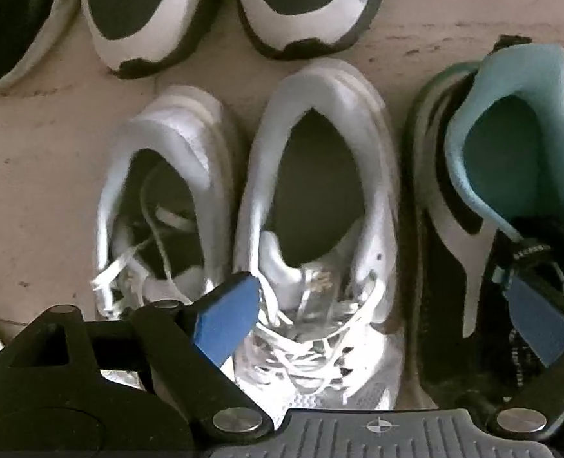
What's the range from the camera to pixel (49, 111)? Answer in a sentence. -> The distance from the camera to pixel (49, 111) is 325 millimetres.
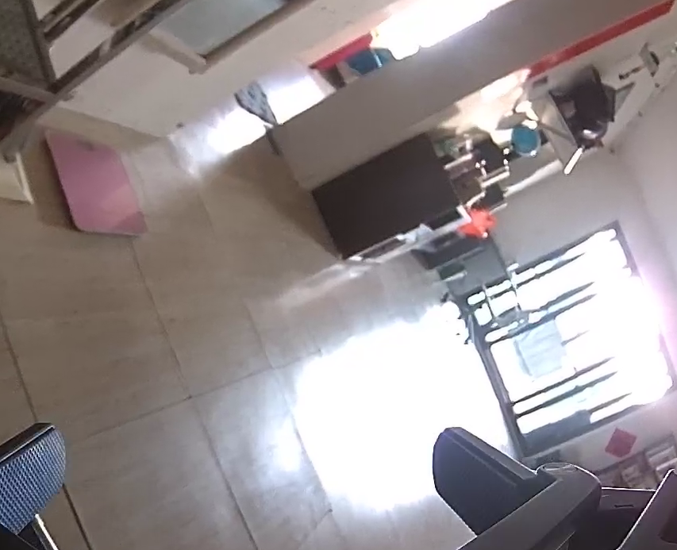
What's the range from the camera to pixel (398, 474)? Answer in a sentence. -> The distance from the camera to pixel (398, 474) is 2410 millimetres.
